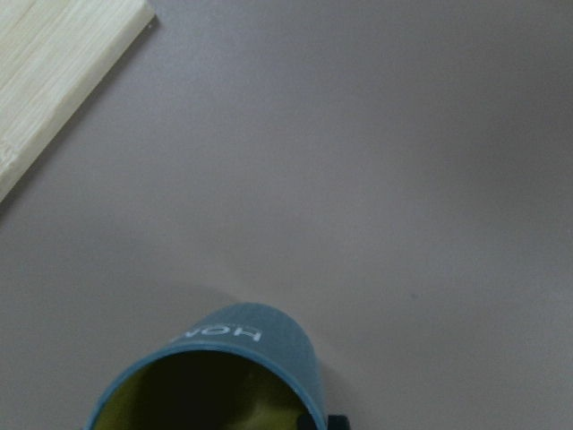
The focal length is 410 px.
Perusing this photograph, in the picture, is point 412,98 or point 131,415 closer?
point 131,415

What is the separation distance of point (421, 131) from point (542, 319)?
152 millimetres

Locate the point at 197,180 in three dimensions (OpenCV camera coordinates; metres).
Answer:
(-0.064, -0.023, 0.292)

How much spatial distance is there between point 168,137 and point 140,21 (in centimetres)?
8.4

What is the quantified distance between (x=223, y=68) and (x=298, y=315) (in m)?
0.182

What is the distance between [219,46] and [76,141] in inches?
4.85

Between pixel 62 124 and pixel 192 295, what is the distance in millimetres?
152

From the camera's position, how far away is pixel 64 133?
11.63 inches

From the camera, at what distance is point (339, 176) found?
290mm

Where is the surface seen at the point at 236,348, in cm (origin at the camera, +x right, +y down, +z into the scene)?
(-1.9, 5.1, 15.6)

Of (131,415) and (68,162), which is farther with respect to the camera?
(68,162)

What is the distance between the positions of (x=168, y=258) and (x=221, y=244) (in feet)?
0.125

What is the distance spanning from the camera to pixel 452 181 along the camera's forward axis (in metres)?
0.288

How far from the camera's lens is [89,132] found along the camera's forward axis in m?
0.295

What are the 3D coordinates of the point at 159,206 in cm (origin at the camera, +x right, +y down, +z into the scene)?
(-9.0, -0.5, 29.1)

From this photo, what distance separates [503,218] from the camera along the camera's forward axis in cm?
28.6

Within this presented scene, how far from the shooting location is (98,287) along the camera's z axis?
289mm

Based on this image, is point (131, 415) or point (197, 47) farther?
point (197, 47)

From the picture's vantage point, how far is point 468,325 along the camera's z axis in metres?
0.282

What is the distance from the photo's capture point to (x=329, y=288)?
11.23 inches

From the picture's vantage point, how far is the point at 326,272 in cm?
28.6
